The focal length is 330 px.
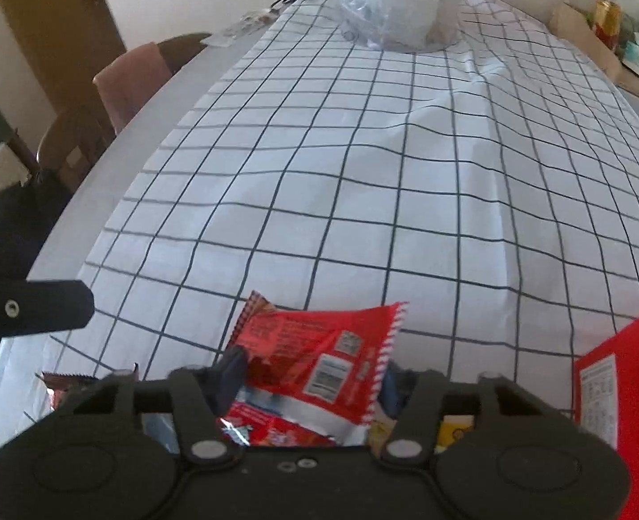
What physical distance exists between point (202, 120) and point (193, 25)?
69.3 cm

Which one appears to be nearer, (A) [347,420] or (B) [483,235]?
(A) [347,420]

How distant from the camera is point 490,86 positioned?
1.045ft

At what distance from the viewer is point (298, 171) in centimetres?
27.8

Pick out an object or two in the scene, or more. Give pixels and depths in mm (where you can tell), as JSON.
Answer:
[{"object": "dark brown packet", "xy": [64, 381], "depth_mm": 155}, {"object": "red snack packet", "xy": [316, 361], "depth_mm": 127}, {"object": "red box", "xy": [627, 397]}, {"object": "yellow packet", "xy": [449, 428]}]

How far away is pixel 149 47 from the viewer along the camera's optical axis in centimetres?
51.5

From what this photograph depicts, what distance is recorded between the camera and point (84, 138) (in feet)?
1.639

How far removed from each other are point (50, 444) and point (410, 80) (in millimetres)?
446

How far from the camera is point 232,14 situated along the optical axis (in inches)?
27.95

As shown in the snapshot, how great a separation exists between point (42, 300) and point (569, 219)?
346 mm

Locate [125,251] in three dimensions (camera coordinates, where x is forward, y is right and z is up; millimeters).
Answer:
(255, -169, 9)

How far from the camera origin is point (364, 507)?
0.041 metres

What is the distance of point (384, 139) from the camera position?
11.14 inches

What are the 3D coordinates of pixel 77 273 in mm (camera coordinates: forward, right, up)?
(251, -227, -9)

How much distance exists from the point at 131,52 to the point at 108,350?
0.620 meters

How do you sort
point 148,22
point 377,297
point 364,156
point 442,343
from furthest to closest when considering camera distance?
1. point 148,22
2. point 364,156
3. point 377,297
4. point 442,343

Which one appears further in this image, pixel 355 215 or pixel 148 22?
pixel 148 22

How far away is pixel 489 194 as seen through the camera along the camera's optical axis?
0.789 ft
